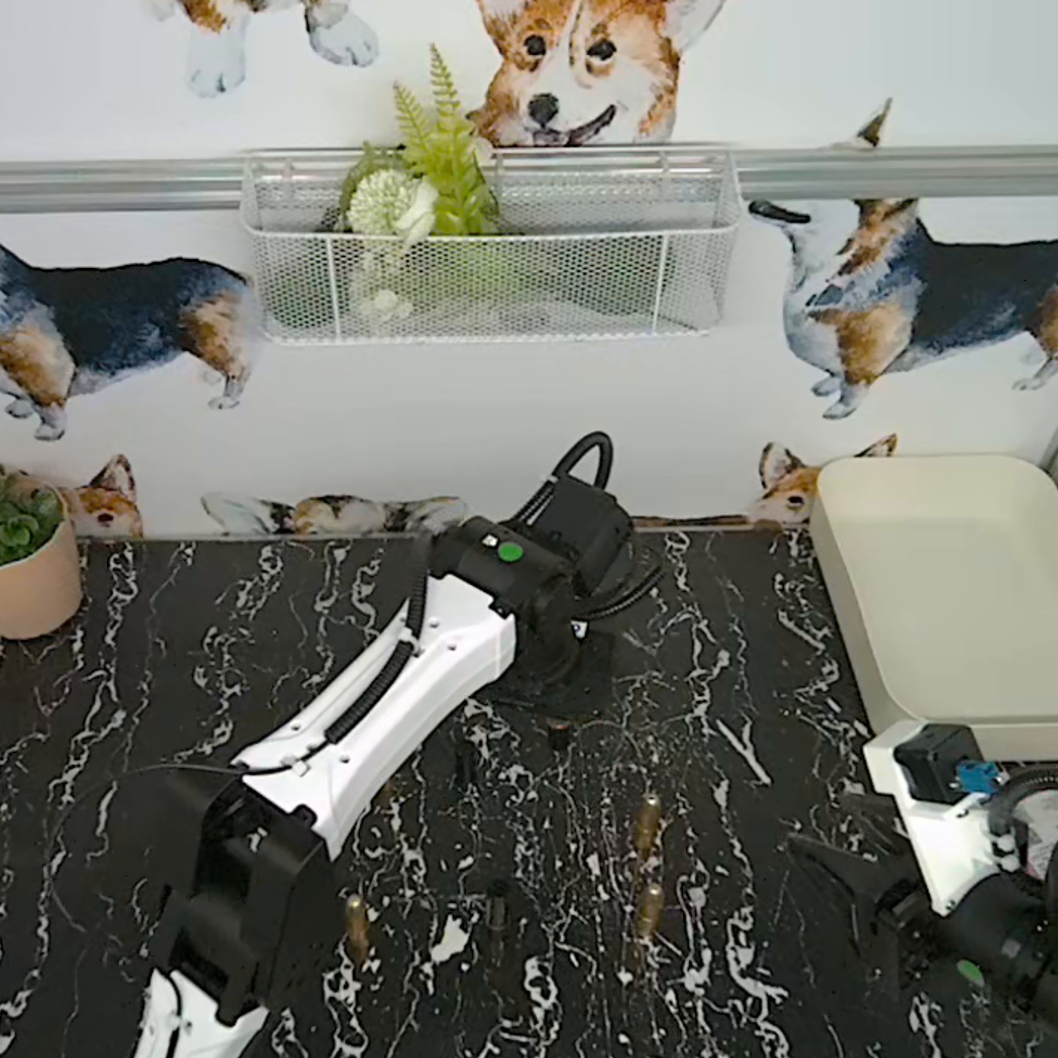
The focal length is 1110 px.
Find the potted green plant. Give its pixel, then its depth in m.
(3, 536), 1.055 m
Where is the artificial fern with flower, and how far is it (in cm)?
(427, 185), 83.3 cm
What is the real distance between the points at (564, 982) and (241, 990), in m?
0.404
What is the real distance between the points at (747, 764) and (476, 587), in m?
0.498
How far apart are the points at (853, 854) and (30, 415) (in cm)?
92.2
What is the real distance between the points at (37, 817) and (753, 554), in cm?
78.6
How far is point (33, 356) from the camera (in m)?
1.090
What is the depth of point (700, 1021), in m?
0.889
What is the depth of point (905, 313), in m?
1.082
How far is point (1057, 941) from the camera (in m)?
0.491
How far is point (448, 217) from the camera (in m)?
0.847
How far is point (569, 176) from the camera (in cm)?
92.0
